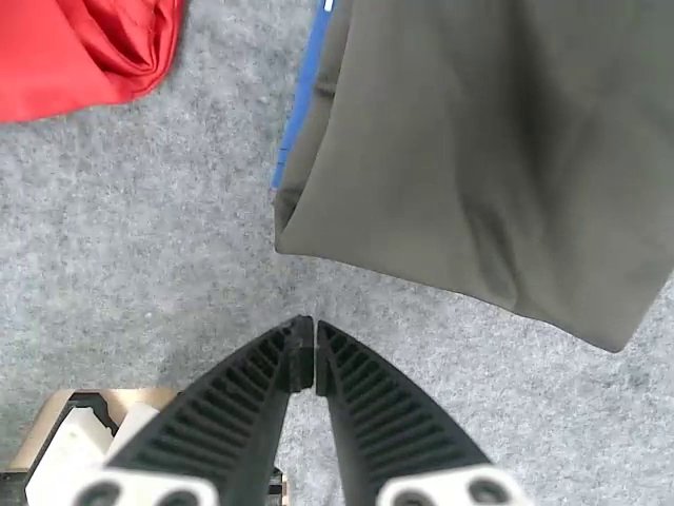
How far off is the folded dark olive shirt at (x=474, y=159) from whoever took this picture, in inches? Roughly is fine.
Its depth is about 7in.
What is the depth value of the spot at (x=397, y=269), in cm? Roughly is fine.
About 19cm.
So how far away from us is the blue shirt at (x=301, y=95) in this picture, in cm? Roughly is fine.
Depth: 20cm.
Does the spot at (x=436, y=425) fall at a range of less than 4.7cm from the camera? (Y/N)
N
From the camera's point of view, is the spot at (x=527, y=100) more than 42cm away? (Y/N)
N
